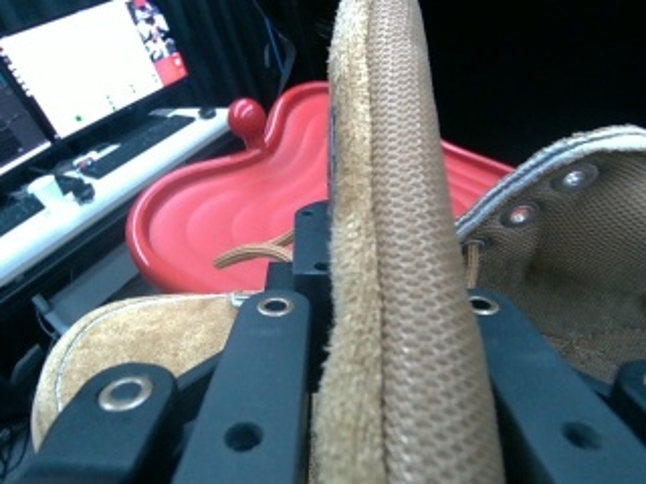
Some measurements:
What's the distance between the spot at column 103, row 130 and the spot at column 15, row 372? I need it in cm.
=> They're about 111 cm apart.
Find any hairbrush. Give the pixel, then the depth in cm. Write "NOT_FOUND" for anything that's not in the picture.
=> NOT_FOUND
what is distance of the spot at column 112, row 212 to the camera
I need it in cm.
=> Approximately 126 cm.
Let me know the depth of the keyboard located at column 19, row 214. I need it in cm. Write "NOT_FOUND" for anything that's not in the picture.
=> About 131 cm.
